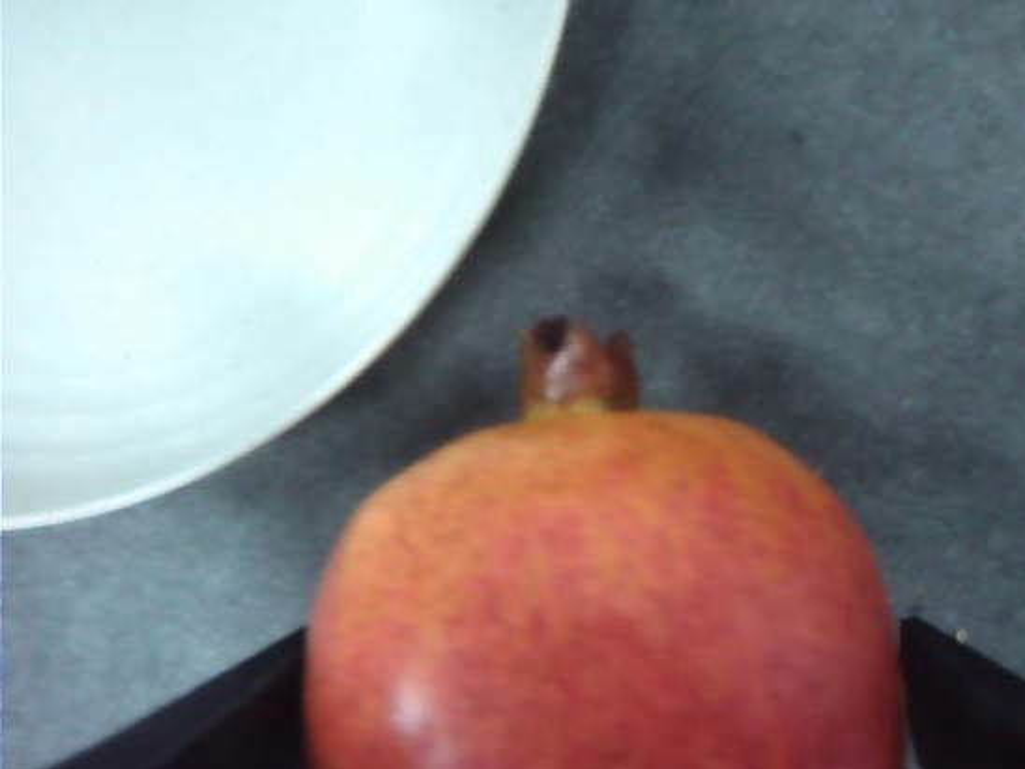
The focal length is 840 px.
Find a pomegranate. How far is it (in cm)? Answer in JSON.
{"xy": [605, 640], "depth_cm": 7.8}
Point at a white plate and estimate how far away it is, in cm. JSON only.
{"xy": [247, 186], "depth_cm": 15.1}
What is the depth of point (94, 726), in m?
0.157
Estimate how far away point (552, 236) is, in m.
0.149
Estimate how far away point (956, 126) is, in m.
0.142
